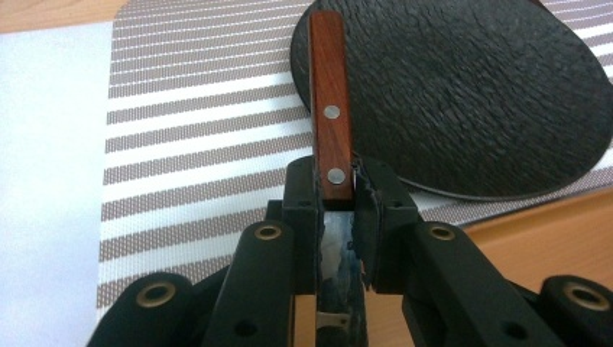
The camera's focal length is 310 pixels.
From this vantage point, how far off is the spot at pixel x=190, y=191 (millimetres)? Just the number.
180

From the camera's point of view, is the knife at x=331, y=93 or the striped placemat at x=195, y=123 farther away?
striped placemat

Which is the more distant of the plate at x=461, y=93 and the spot at pixel x=379, y=331?
plate at x=461, y=93

Is the camera more than 100 millimetres away from the spot at pixel x=182, y=45? True or false?
True.

Now determine: the spot at pixel x=336, y=285 or the spot at pixel x=574, y=135, which is farther from the camera?
spot at pixel x=574, y=135

How far away from the viewer does the spot at pixel x=470, y=305 sit (millimetres)? Just the number.
51

